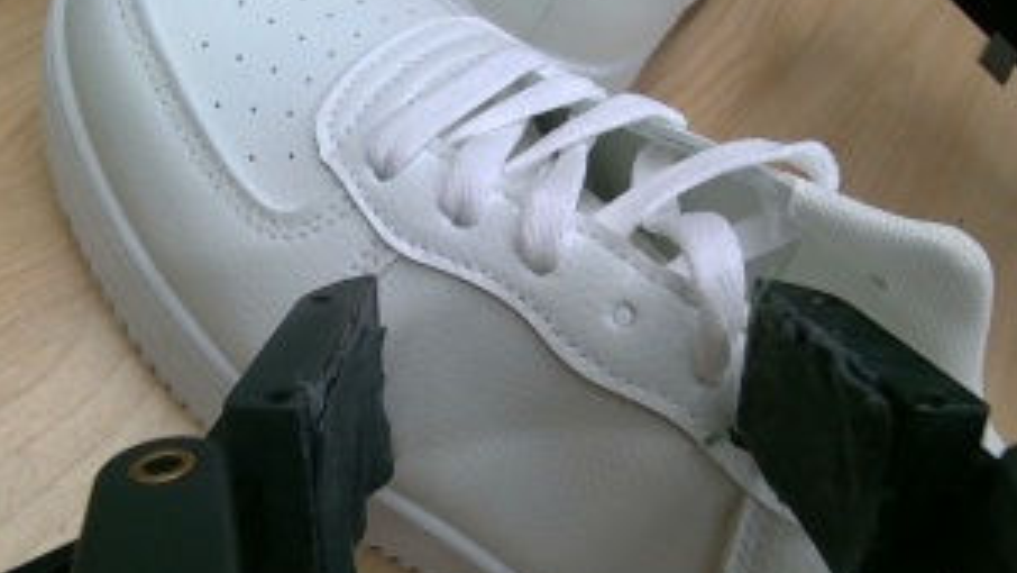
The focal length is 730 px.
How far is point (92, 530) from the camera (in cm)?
5.8
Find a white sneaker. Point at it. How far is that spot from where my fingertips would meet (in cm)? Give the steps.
Where the fingertips would meet: pixel (557, 336), depth ≈ 11.2 cm
White sneaker: pixel (294, 146), depth ≈ 13.4 cm
Forward = object depth - fingertip depth = 13.4 - 11.2 = 2.2 cm
Right of the fingertips ≈ -4.6 cm
Down from the fingertips ≈ -3.4 cm
Distance = √(forward² + right² + down²) = √(2.2² + (-4.6)² + (-3.4)²) = 6.1 cm
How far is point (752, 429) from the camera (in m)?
0.096
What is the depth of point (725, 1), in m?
0.330
